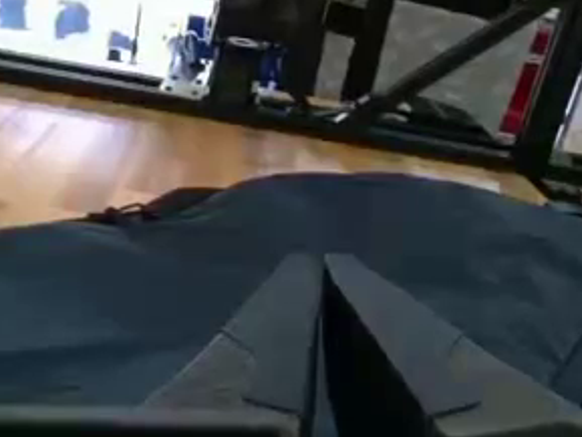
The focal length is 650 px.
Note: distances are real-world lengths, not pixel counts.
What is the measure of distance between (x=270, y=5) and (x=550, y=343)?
371 millimetres

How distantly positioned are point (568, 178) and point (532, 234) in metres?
0.497

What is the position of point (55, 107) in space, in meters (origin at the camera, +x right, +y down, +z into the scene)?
(-0.261, -0.122, 0.699)

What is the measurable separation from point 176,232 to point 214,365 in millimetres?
302

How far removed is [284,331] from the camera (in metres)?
0.076

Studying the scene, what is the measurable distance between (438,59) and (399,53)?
152.1 centimetres

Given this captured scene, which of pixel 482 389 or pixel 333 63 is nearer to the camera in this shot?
pixel 482 389

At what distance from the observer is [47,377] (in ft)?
0.842

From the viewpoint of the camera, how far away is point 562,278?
1.167 feet

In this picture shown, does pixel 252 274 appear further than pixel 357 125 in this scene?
No

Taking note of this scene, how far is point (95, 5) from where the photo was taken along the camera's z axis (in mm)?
3193

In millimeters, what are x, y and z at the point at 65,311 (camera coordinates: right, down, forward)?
(-101, 41, 288)

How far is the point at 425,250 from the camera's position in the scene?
36.4 cm

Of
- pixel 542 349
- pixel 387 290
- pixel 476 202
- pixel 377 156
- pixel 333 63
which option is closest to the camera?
pixel 387 290

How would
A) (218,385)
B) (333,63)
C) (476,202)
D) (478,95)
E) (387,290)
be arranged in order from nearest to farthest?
(218,385), (387,290), (476,202), (333,63), (478,95)

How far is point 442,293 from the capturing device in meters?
0.327

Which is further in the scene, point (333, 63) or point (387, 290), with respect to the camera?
point (333, 63)

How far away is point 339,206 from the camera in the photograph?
0.413m

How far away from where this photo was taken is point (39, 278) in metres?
0.304

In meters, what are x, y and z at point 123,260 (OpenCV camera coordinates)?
(-0.086, 0.021, 0.332)

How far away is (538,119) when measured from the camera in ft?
2.633

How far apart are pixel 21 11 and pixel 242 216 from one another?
3287 mm

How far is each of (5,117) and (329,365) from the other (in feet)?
2.118
